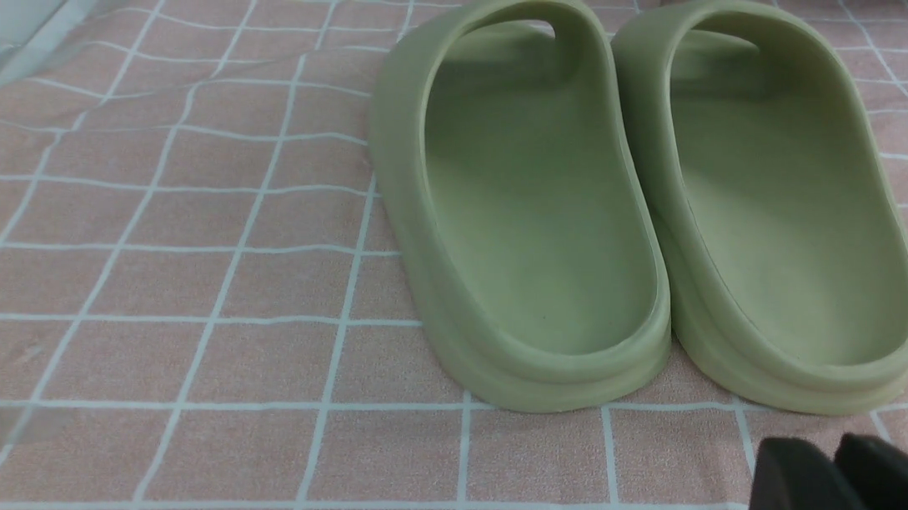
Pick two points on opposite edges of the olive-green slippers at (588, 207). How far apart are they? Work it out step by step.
True span ~ 19.5 cm
Edges: (387, 207), (895, 207)
Span in the image = 895 - 387 = 508 px
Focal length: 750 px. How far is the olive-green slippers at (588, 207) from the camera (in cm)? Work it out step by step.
Distance from the camera = focal length * true span / span in the image = 750 * 19.5 / 508 = 28.8 cm
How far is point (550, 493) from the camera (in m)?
0.237
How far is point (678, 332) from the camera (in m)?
0.274
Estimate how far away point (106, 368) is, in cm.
26.5
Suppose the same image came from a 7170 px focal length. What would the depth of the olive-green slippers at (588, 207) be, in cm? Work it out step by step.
Distance from the camera = focal length * true span / span in the image = 7170 * 19.5 / 508 = 275.2 cm
